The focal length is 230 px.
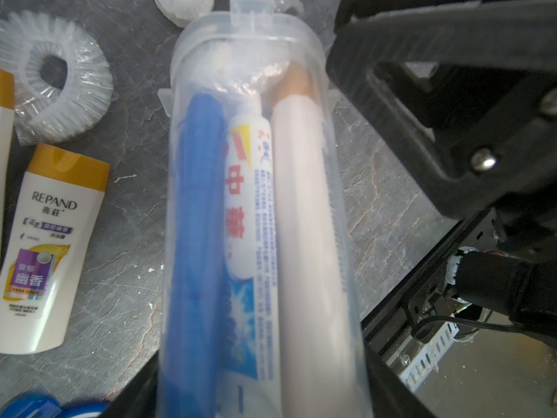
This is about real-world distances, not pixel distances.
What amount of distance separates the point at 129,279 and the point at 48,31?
0.16 meters

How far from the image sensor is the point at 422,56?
7.4 cm

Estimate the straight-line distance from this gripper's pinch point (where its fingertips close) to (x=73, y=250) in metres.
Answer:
0.13

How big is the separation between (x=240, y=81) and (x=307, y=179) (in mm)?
43

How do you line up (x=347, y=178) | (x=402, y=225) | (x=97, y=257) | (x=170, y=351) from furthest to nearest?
(x=402, y=225), (x=347, y=178), (x=97, y=257), (x=170, y=351)

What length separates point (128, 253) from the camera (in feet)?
0.56

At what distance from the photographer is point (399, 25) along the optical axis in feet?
0.24

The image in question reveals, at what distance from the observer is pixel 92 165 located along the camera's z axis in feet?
0.46

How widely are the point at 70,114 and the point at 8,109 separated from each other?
0.090ft

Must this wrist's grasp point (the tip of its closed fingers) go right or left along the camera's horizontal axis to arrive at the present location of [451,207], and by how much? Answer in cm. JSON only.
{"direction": "right", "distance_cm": 7.5}

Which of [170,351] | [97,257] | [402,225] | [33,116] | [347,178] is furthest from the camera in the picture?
[402,225]

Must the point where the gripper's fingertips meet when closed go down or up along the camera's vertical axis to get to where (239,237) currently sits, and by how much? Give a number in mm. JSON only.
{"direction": "up", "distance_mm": 43}

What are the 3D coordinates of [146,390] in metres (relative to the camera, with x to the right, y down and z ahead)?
(-0.037, 0.048, 0.063)

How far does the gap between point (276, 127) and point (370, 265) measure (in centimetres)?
23.6

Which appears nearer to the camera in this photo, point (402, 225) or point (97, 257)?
point (97, 257)

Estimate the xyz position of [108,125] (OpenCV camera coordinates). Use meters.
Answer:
(-0.123, -0.057, 0.161)

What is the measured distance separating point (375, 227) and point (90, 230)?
0.882ft

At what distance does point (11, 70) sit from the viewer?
5.06 inches

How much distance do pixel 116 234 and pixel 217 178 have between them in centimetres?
13.6

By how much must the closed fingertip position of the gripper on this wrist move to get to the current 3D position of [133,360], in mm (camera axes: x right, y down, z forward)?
(-108, 61, 81)

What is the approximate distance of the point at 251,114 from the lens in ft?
0.28

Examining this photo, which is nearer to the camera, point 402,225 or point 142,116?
point 142,116

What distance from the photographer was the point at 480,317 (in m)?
0.37

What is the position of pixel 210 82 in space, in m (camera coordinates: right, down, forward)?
(-0.026, -0.044, 0.086)

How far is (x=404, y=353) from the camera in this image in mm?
302

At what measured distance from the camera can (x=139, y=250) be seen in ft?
0.57

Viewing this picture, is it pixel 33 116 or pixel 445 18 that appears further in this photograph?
pixel 33 116
